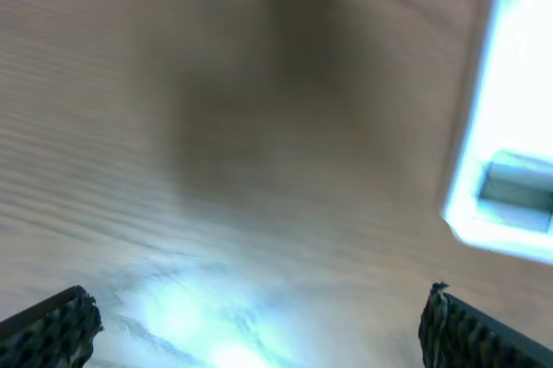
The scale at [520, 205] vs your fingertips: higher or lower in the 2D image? Higher
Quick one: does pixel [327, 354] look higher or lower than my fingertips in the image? Lower
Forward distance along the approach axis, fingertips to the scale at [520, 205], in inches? About 4.7 inches
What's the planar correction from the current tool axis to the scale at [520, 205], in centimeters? Right 16.4 centimeters, then down 3.1 centimeters
